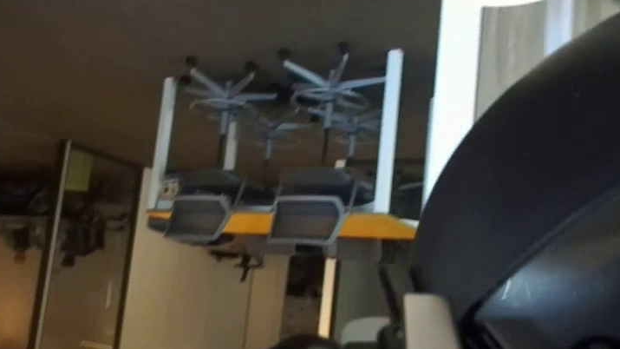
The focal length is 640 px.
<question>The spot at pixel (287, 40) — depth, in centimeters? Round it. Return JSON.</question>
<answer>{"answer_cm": 373}</answer>
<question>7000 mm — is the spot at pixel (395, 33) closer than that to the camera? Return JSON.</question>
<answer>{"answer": true}</answer>
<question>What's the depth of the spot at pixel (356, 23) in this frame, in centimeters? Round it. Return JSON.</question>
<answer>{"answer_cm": 344}</answer>
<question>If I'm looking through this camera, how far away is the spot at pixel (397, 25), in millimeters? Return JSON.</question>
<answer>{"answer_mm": 3431}</answer>
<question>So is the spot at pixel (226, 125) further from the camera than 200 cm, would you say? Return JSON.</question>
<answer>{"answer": true}</answer>
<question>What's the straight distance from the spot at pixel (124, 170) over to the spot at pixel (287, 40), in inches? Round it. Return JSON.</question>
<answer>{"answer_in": 152}</answer>
